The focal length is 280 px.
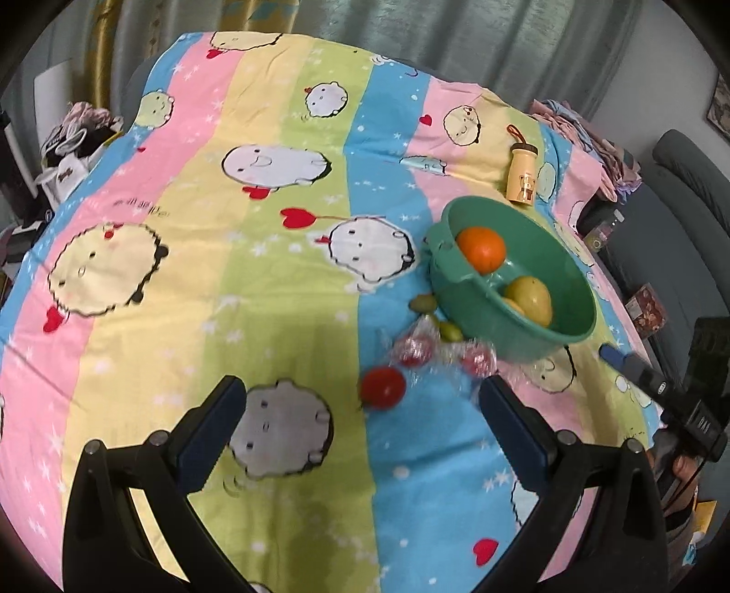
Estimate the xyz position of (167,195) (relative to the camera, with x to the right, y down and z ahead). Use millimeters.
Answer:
(-250, -129, 268)

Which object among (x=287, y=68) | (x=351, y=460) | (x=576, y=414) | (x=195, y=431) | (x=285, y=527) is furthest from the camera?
(x=287, y=68)

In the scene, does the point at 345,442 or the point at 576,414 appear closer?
the point at 345,442

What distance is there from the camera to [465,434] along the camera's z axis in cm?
19.5

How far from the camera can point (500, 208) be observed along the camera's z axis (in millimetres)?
319

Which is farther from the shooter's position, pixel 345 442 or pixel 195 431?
pixel 345 442

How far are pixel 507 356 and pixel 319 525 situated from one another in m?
0.212

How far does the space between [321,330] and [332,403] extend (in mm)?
62

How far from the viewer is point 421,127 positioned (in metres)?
0.462

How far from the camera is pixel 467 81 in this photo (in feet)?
2.493

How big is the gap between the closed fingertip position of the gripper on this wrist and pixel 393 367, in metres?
0.094

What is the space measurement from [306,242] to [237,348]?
0.136m

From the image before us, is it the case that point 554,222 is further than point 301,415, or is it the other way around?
point 554,222

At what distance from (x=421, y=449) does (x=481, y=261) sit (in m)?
0.214

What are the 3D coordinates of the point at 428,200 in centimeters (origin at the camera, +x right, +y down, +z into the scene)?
(9.5, -15.0, 40.4)

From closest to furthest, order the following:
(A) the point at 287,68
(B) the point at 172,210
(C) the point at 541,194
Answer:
(B) the point at 172,210, (A) the point at 287,68, (C) the point at 541,194

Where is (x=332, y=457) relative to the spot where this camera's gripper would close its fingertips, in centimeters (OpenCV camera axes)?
(-2.2, 7.2, 3.4)

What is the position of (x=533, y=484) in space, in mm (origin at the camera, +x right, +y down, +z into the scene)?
(49, 55, 57)

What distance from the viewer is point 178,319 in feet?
0.626

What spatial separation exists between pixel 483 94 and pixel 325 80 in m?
0.320

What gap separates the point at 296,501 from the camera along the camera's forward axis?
13.7cm

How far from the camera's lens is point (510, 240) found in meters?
0.338

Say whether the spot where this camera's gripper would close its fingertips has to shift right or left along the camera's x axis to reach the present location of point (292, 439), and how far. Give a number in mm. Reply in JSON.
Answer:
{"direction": "left", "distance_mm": 49}

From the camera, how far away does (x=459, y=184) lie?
497mm

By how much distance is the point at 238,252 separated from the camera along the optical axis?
251mm

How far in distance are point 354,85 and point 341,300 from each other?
1.376 feet

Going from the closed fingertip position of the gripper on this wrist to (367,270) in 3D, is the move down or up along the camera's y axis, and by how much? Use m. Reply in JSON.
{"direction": "up", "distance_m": 0.062}
